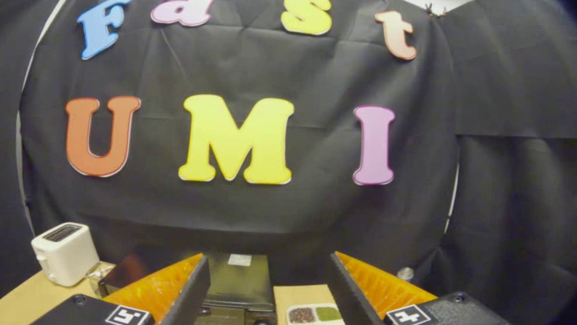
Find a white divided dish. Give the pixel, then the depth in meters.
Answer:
(317,323), 0.468 meters

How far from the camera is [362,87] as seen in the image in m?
0.780

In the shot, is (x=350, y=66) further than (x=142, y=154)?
Yes

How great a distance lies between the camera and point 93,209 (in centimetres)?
60.2

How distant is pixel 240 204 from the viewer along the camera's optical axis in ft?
2.371

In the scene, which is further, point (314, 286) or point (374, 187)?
point (374, 187)

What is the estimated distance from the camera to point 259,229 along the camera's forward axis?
2.385 ft

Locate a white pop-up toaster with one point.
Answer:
[66,252]

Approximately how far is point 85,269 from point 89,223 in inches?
8.38

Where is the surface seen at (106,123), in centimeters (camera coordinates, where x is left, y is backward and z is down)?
(61.0, -61.8, -15.6)

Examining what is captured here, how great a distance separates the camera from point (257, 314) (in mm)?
313

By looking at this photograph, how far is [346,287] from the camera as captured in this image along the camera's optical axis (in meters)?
0.108

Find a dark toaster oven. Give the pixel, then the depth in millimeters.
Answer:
(233, 313), 309 millimeters

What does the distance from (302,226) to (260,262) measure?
0.272m

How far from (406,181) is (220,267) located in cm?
71.1

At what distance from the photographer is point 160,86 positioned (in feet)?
2.171

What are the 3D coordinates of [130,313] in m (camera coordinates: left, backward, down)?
(0.059, -0.057, 0.067)

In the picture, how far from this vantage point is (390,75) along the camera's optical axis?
2.596 feet

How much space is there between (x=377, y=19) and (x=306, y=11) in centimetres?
30.9

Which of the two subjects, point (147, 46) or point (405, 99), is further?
point (405, 99)
